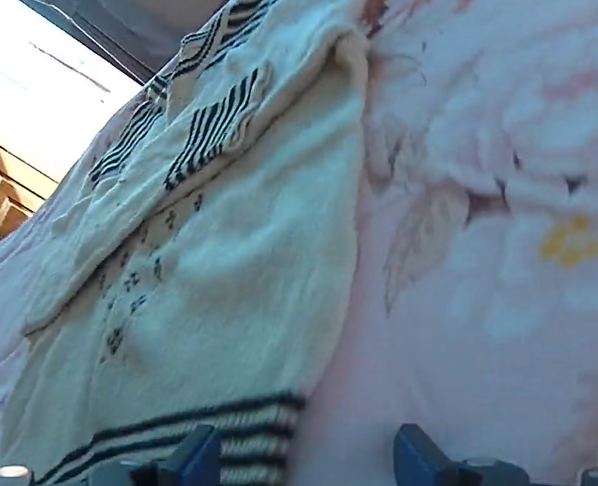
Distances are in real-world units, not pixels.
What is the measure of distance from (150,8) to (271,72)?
1878 mm

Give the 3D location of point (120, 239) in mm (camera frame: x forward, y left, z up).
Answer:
(407, 133, 4)

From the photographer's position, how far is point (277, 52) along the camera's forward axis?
380 millimetres

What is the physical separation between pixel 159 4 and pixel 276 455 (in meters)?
2.10

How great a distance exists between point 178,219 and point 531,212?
0.26m

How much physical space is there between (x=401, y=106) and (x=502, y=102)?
0.188ft

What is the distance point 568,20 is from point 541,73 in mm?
32

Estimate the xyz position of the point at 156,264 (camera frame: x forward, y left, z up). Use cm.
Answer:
(35.5, 9.1, -1.3)

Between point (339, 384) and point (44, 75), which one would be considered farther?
point (44, 75)

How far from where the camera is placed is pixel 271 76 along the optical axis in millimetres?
361

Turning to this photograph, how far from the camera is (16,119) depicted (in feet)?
8.52

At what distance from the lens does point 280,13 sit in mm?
411

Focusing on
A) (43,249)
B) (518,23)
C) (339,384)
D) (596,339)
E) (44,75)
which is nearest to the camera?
(596,339)

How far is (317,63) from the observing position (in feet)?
1.01

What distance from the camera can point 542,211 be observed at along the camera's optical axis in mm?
168

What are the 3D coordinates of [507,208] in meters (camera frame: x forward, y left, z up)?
(0.179, -0.069, 0.012)

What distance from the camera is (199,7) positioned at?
198.1 cm

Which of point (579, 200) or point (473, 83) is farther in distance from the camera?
point (473, 83)

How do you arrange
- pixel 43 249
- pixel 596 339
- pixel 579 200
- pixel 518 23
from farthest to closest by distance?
1. pixel 43 249
2. pixel 518 23
3. pixel 579 200
4. pixel 596 339

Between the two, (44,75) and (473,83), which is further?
(44,75)

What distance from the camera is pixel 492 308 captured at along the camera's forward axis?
16.3 cm

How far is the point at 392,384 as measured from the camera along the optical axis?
17.5cm

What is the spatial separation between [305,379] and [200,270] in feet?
0.40
